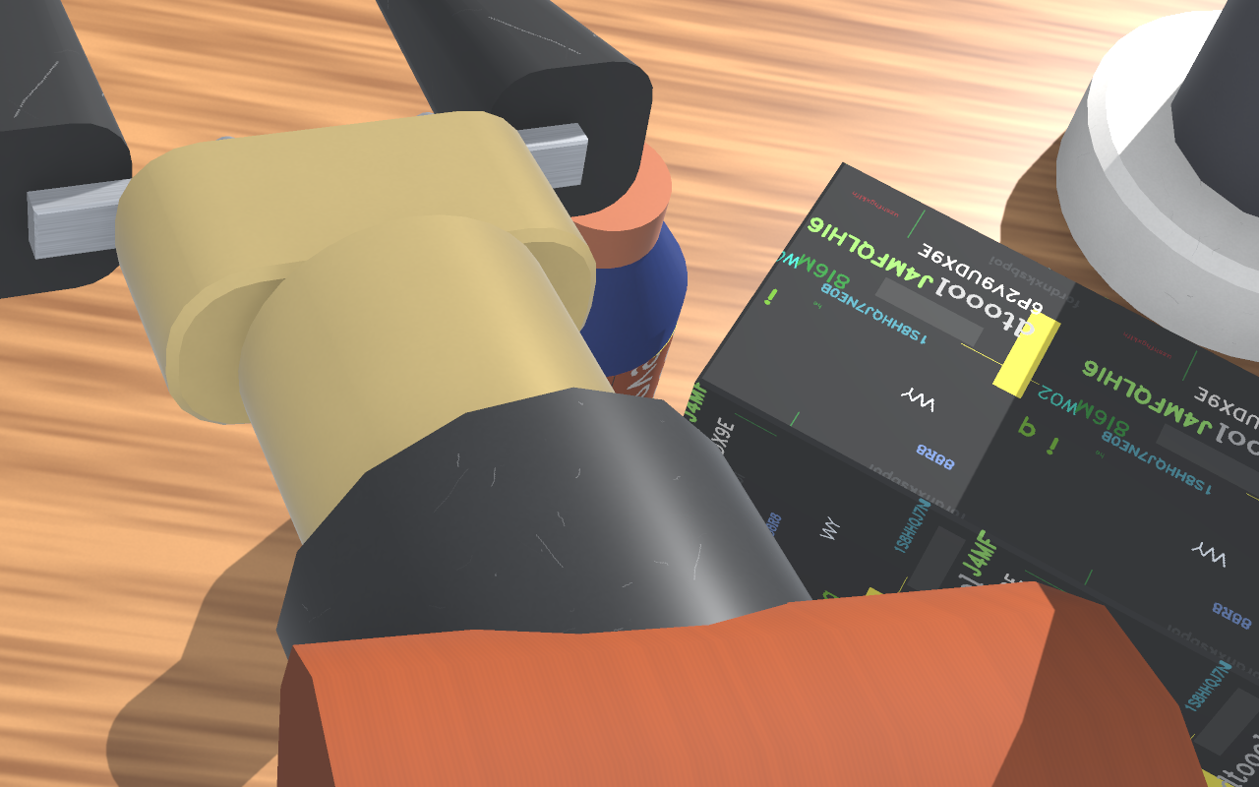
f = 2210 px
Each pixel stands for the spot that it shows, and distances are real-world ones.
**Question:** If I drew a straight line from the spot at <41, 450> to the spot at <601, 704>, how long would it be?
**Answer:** They're about 0.325 m apart.

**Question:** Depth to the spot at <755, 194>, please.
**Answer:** Its depth is about 0.625 m.

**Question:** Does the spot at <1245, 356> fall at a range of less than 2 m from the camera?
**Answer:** yes

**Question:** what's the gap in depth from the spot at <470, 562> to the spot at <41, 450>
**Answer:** That's about 0.262 m.

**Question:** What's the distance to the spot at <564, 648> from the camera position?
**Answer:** 0.254 m or so.

